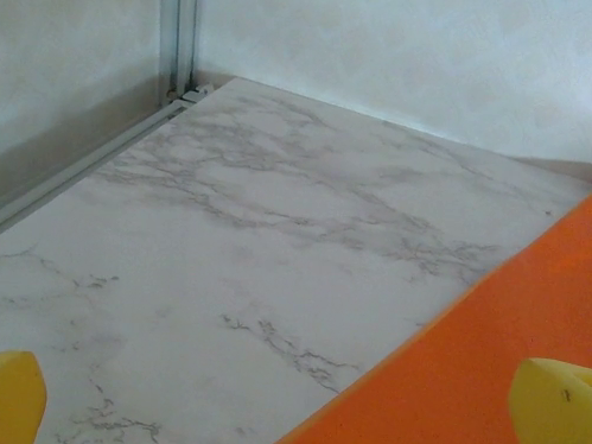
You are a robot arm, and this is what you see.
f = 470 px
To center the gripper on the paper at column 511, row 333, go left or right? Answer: Right
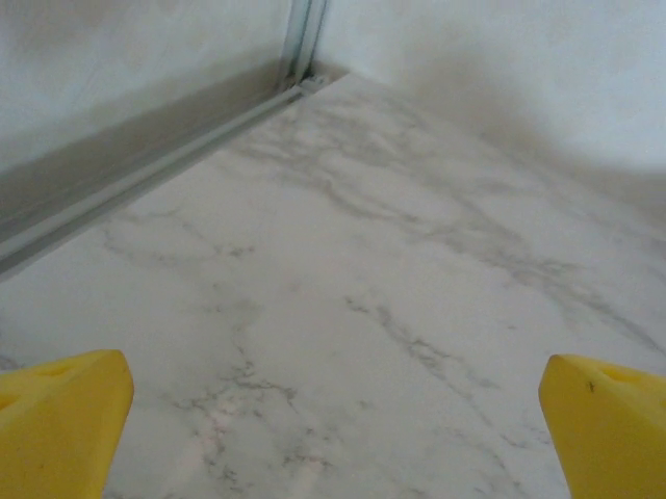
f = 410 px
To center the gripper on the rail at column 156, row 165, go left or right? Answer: Left
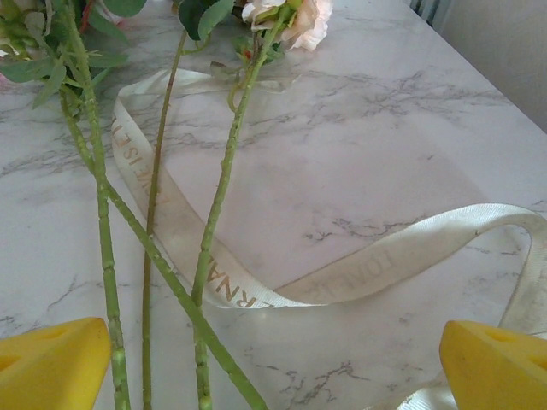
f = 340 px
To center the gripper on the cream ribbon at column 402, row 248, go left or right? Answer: Right
